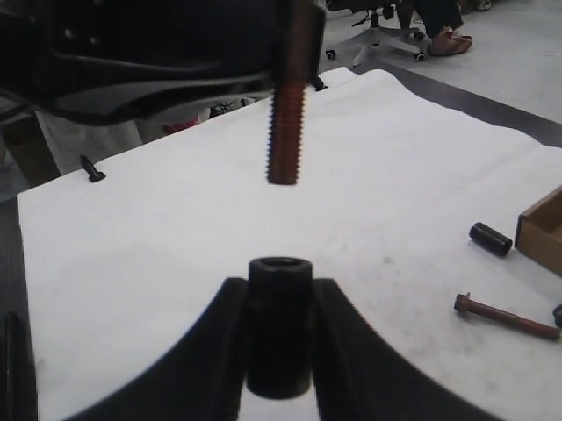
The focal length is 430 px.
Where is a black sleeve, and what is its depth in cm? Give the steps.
Position in the image: (279, 329)
Opposite edges: (278, 399), (280, 257)
Size in pixels = √((280 − 278)² + (399 − 257)²) = 142 px
Actual size ≈ 3.5 cm
Depth = focal length × actual size / size in pixels = 430 × 3.5 / 142 = 10.6 cm
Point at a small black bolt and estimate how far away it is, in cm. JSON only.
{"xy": [92, 169], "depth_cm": 66.5}
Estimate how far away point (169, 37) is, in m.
0.121
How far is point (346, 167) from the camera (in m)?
0.563
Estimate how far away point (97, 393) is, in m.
0.362
